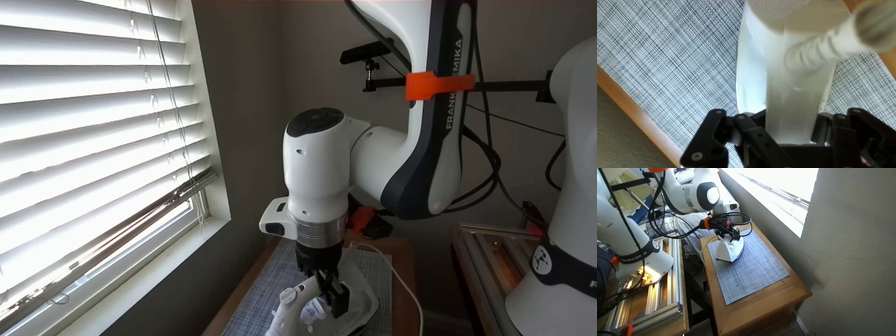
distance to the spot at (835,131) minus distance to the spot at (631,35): -14.8 cm
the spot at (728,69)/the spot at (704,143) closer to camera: The spot at (704,143)
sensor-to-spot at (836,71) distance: 23.0 cm
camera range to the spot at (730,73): 24.9 cm
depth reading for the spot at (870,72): 22.6 cm
